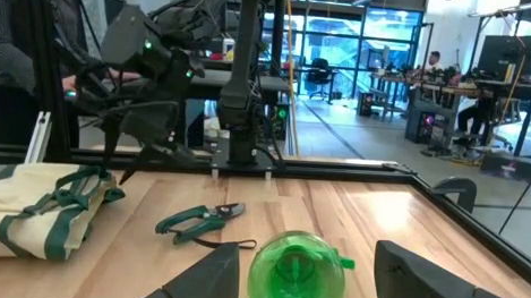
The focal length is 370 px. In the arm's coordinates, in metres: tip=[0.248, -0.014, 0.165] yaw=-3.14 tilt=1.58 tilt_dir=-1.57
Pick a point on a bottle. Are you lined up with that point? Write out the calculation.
Bottle: at (296, 284)
Where the gripper would land, going straight down: below the picture
Gap right in the picture ~ 0.022 m
Gap up in the picture ~ 0.205 m
Picture right, in the arm's axes = (cos(yaw), sin(yaw)) = (cos(-3.14), sin(-3.14)) = (-1.000, -0.002)
Picture up, in the arm's axes = (-sin(yaw), cos(yaw)) = (0.002, -1.000)
Move = gap right * picture right + gap up * picture up = 0.022 * (-1.000, -0.002) + 0.205 * (0.002, -1.000) = (-0.022, -0.205) m
Goal = tip + move = (0.248, -0.014) + (-0.022, -0.205) = (0.226, -0.219) m
Length of the move = sqrt((-0.022)**2 + (-0.205)**2) = 0.206 m
Lined up (within 0.02 m)? 0.206 >= 0.02, so no
